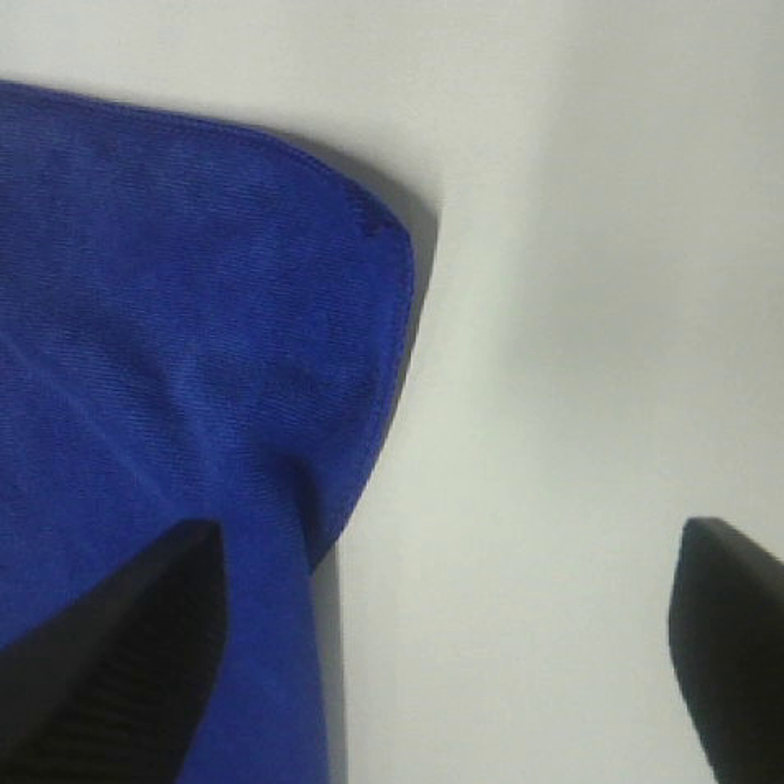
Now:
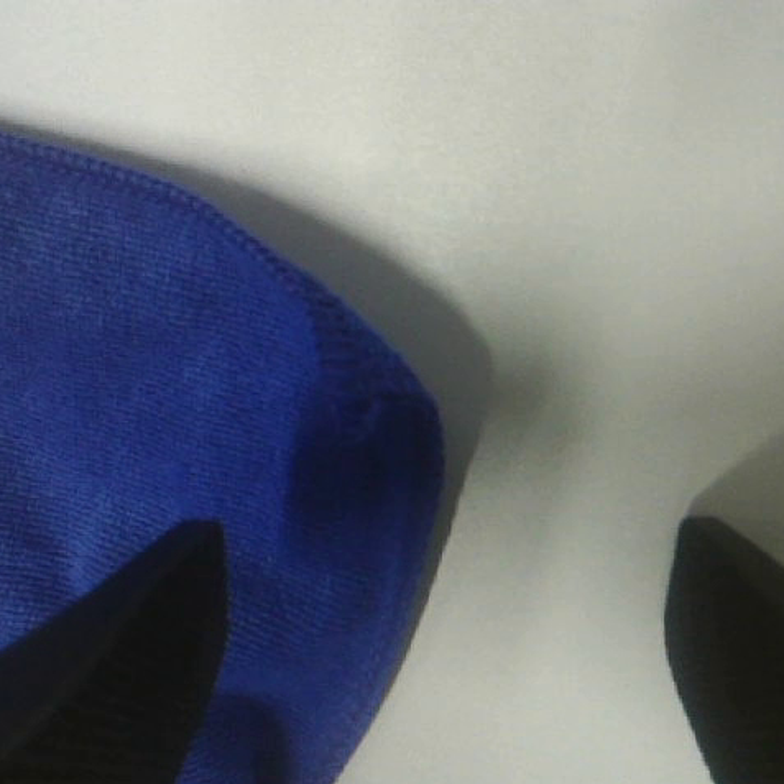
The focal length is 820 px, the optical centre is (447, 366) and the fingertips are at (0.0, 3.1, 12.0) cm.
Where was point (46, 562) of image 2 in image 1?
[157, 385]
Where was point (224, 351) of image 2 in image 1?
[278, 233]
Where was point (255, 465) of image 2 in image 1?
[297, 305]
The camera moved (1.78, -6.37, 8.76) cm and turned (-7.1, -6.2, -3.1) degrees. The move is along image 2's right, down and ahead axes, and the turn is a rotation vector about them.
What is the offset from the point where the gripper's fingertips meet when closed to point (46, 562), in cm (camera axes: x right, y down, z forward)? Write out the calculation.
In image 1: (157, 385)
Lens distortion: small
Without the rotation = (157, 385) rotated by (7.1, 6.2, 3.1) degrees = (254, 271)
Disparity in y = 271 - 562 = -291 px
Pixels from centre = 271 - 366 = -95 px
Depth = (focal length * move down - pixels from centre * move ahead) / disparity = (820 * (-6.37) - (-95) * 8.76) / (-291) = (-5223.4 - (-832.2)) / (-291) = -4391.2 / (-291) = 15.1 cm
Right of the camera = (x - centre x) * depth / focal length = (46 - 447) * 15.1 / 820 = -7.4 cm
Down from the camera = (y - centre y) * depth / focal length = (562 - 366) * 15.1 / 820 = 3.6 cm
Offset = (right, down, depth) - fingertips = (-7.4, 3.6, 15.1) - (0.0, 3.1, 12.0) = (-7.4, 0.5, 3.1) cm
If I closed now, would that point be between the fingertips? no
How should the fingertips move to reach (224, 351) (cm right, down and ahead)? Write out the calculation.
In image 1: (278, 233)
Lens distortion: small
Without the rotation = (278, 233) rotated by (7.1, 6.2, 3.1) degrees = (376, 122)
Disparity in y = 122 - 351 = -229 px
Pixels from centre = 122 - 366 = -244 px
Depth = (focal length * move down - pixels from centre * move ahead) / disparity = (820 * (-6.37) - (-244) * 8.76) / (-229) = (-5223.4 - (-2137.44)) / (-229) = -3085.96 / (-229) = 13.5 cm
Right of the camera = (x - centre x) * depth / focal length = (224 - 447) * 13.5 / 820 = -3.7 cm
Down from the camera = (y - centre y) * depth / focal length = (351 - 366) * 13.5 / 820 = -0.2 cm
Offset = (right, down, depth) - fingertips = (-3.7, -0.2, 13.5) - (0.0, 3.1, 12.0) = (-3.7, -3.3, 1.5) cm
If I closed now, would that point be between the fingertips? no
